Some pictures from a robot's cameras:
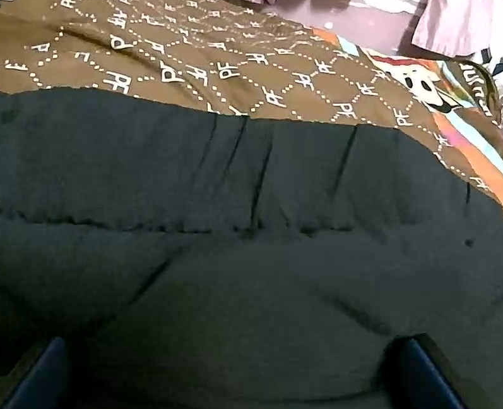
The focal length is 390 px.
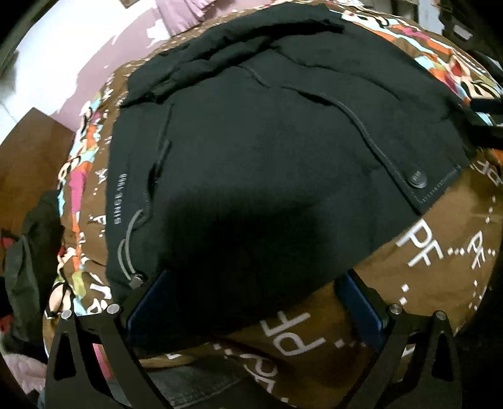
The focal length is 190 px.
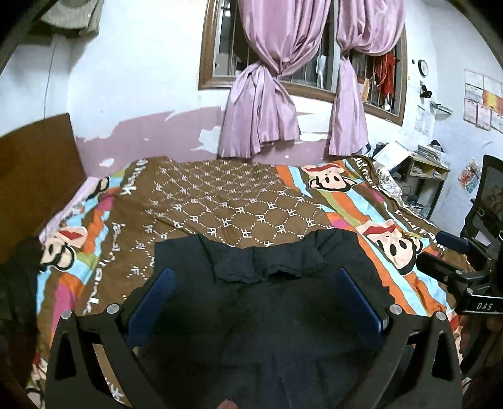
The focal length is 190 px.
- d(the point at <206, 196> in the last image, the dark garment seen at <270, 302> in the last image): 48.3 centimeters
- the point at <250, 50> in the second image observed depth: 21.4 centimeters
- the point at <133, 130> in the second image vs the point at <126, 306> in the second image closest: the point at <126, 306> in the second image
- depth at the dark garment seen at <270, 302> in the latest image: 29.9 centimeters
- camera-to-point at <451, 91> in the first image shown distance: 111.0 centimeters
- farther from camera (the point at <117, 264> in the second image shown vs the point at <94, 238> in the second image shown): the point at <94, 238> in the second image shown
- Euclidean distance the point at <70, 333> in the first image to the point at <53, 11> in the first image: 64.9 centimeters
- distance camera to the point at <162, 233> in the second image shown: 11.0 centimeters
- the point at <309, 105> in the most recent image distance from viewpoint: 108.6 centimeters
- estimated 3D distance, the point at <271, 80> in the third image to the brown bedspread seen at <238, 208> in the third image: 81.4 centimeters
